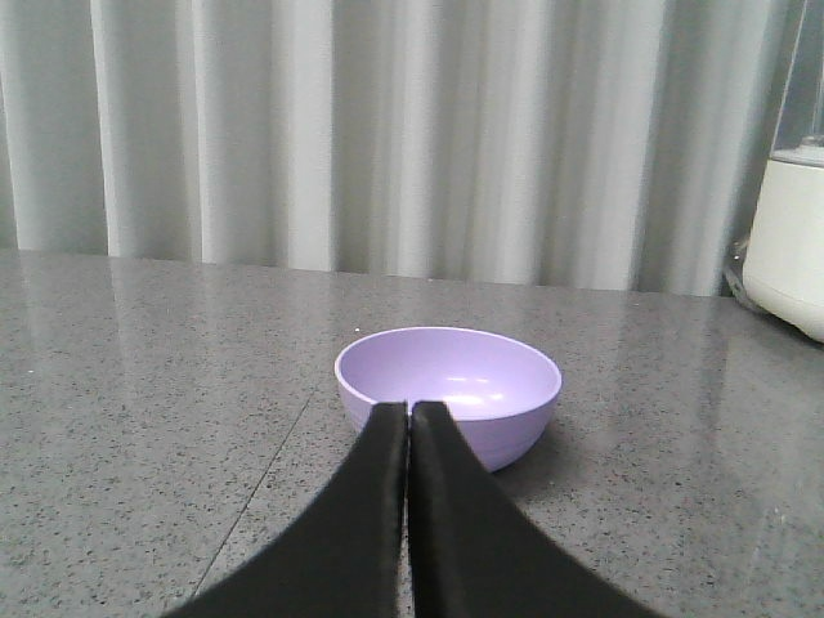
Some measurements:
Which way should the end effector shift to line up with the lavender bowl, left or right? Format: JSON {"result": "right"}
